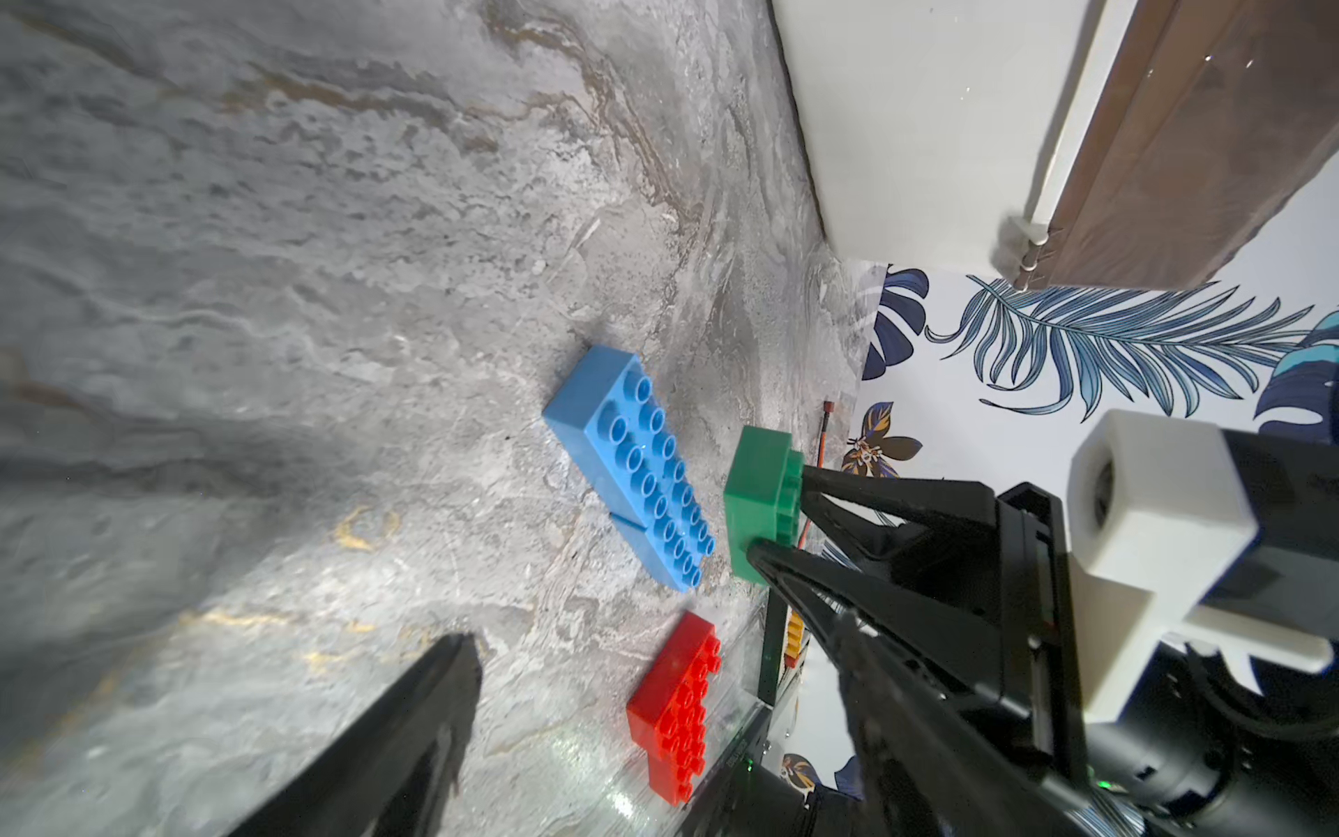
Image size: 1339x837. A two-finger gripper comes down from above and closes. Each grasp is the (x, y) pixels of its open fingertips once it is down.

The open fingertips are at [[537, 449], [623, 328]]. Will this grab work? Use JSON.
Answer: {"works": false, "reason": "off_balance"}

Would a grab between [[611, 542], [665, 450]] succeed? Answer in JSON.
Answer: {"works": false, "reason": "blocked"}

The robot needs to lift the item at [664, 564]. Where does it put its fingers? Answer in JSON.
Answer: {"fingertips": [[580, 560], [649, 342]]}

